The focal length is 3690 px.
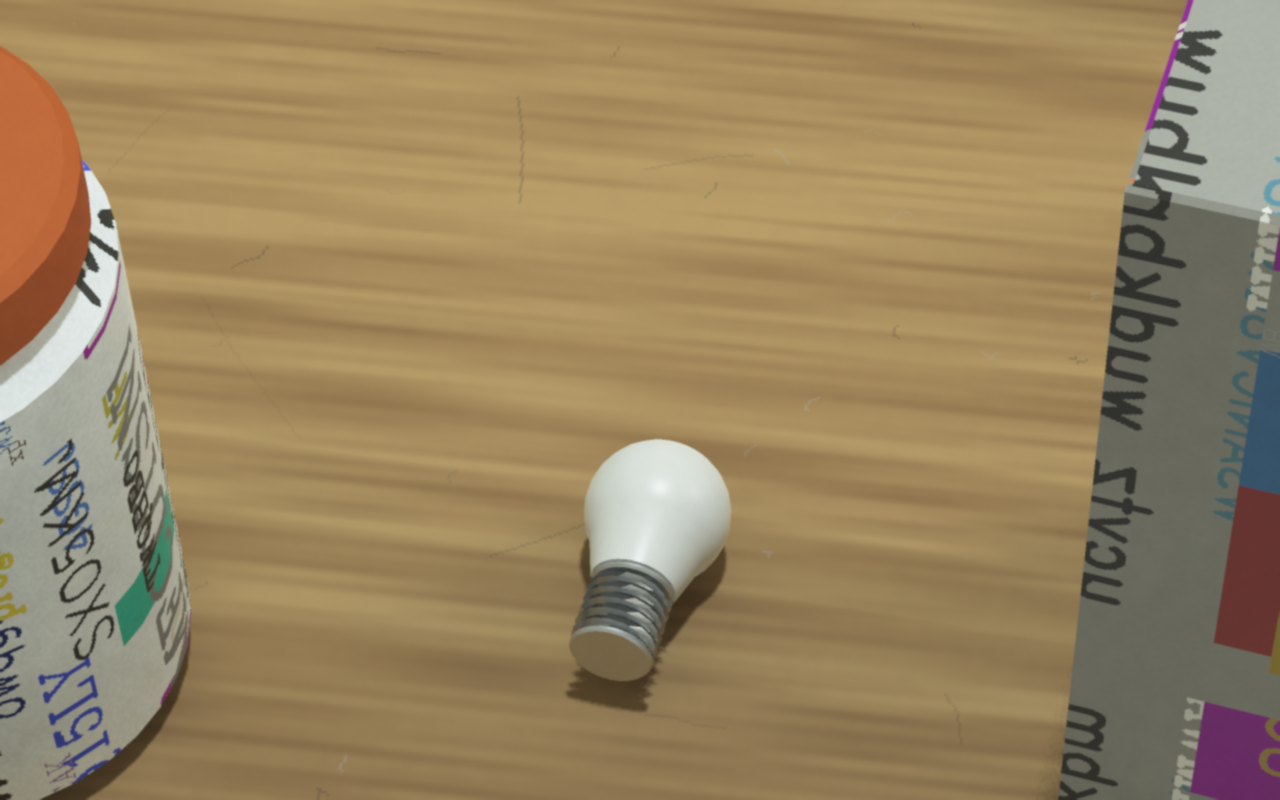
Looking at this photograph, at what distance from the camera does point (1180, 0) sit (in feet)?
2.245

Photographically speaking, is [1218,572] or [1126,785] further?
[1126,785]

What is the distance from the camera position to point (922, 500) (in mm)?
611

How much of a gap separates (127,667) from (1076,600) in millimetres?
153

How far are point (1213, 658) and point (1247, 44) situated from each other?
0.090 metres

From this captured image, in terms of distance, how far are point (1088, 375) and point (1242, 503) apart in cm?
16.6

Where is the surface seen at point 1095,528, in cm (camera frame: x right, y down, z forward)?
(5.9, 1.7, 47.5)

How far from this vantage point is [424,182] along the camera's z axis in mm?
660

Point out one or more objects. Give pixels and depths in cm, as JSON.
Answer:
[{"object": "bulb", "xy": [644, 551], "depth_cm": 58.2}]

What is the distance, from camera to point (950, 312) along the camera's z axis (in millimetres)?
637

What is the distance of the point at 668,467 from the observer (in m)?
0.587

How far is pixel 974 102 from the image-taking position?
66.9 cm

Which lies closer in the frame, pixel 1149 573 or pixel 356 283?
pixel 1149 573

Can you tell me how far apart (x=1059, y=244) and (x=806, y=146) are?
5.0 centimetres

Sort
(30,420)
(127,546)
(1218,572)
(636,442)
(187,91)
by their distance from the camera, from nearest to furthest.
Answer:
1. (1218,572)
2. (30,420)
3. (127,546)
4. (636,442)
5. (187,91)

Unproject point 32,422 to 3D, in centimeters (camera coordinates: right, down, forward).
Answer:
(-8.4, 0.3, 51.2)

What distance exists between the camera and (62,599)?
0.541 metres

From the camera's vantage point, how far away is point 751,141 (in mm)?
664
